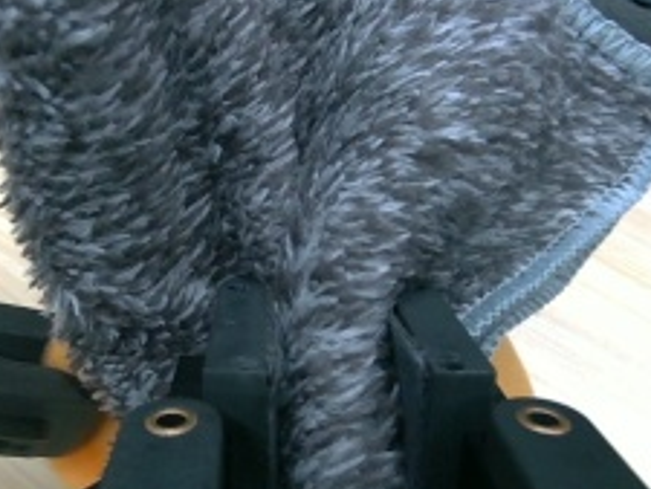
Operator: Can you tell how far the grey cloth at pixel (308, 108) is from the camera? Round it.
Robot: 0.10 m.
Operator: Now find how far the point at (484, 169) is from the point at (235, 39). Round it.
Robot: 0.04 m.
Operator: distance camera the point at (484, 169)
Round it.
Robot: 0.10 m.
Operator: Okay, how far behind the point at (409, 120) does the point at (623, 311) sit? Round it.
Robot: 0.18 m.
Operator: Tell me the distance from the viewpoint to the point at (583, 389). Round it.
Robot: 0.26 m.
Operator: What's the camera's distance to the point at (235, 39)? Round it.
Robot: 0.09 m.
